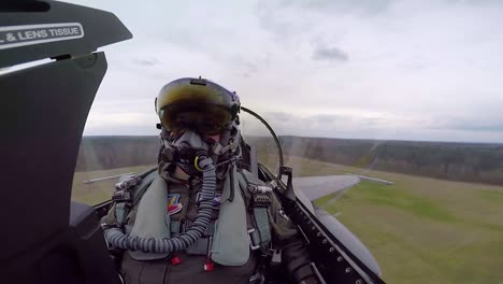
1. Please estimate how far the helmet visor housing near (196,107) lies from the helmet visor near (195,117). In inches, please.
about 1.5 inches
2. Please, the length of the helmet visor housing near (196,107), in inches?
about 10.7 inches
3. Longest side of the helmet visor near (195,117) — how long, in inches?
about 9.5 inches
